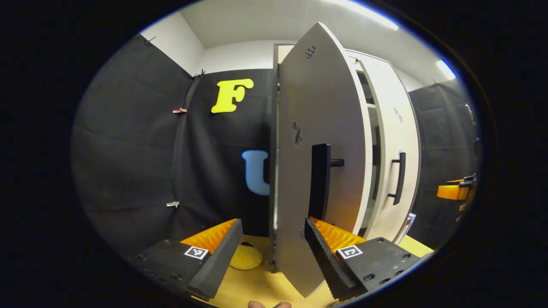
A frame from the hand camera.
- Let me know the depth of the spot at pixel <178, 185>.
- ~754 mm
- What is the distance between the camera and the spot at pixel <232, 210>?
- ~842 mm
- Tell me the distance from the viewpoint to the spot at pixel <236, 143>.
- ~857 mm
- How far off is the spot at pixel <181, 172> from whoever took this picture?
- ~780 mm
